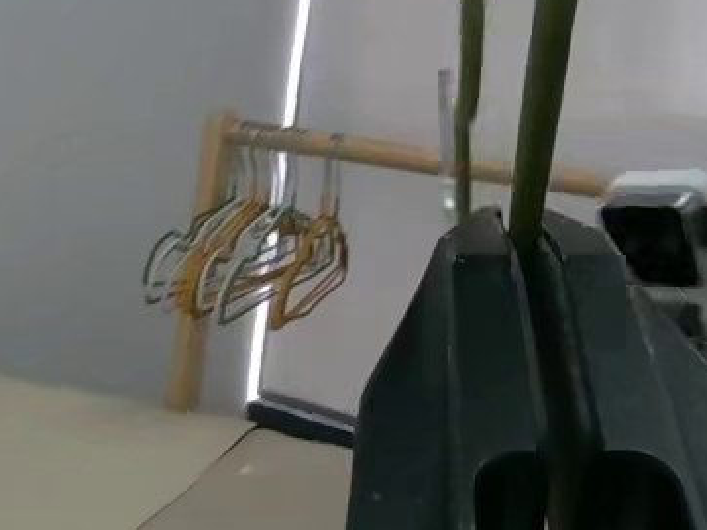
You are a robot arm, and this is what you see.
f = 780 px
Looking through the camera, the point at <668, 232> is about 32 cm away.
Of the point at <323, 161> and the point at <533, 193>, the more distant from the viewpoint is the point at <323, 161>.
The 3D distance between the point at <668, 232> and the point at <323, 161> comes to 57 cm.
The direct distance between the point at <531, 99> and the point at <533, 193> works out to 1 cm.
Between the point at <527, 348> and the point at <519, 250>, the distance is 2 cm.
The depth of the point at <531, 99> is 8 cm.
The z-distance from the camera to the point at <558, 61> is 8 cm.
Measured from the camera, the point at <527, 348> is 7 cm away.
